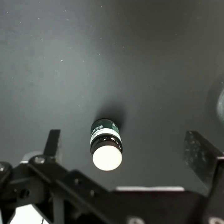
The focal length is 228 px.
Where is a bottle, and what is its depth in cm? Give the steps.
Location: (106, 136)
Opposite edges: (90, 145), (122, 143)
Span in pixels = √((122 - 90)² + (145 - 143)²) = 32 px
Real span ≈ 6.1 cm
Depth = focal length · real span / span in pixels = 228 · 6.1 / 32 = 43.5 cm
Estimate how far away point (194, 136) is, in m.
0.14
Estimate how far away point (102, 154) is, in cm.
42.2
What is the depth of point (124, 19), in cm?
44.3
